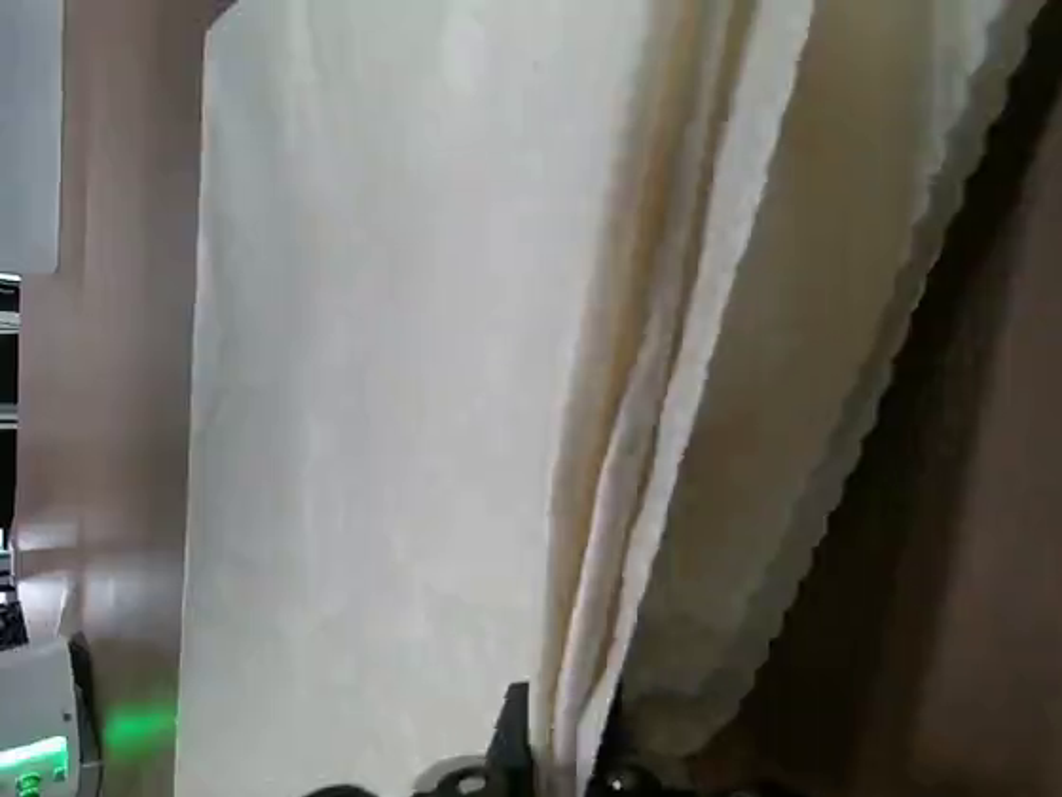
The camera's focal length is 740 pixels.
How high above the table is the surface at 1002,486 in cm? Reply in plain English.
Measured up from the table, the surface at 1002,486 is at 0 cm.

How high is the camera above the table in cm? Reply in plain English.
The camera is 12 cm above the table.

